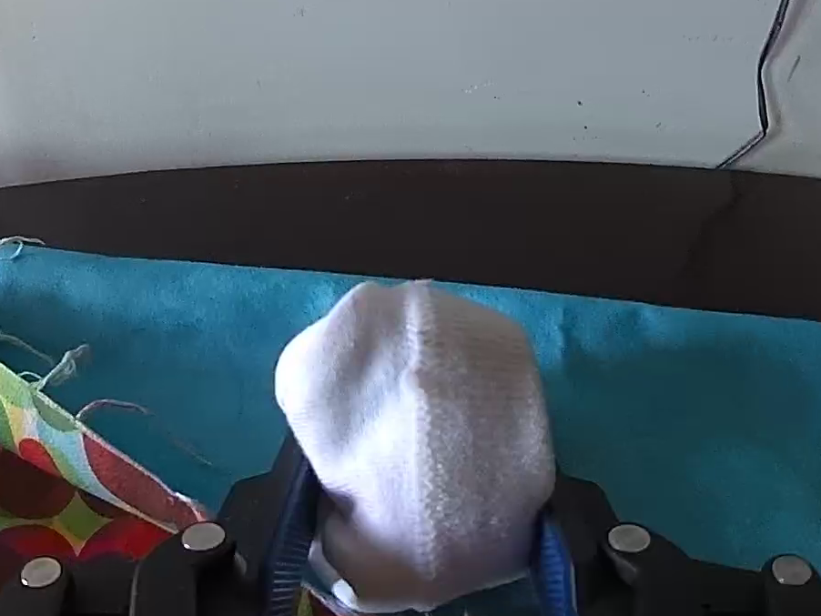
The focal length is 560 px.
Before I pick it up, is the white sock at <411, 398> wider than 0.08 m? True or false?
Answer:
false
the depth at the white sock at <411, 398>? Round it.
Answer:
9 cm.
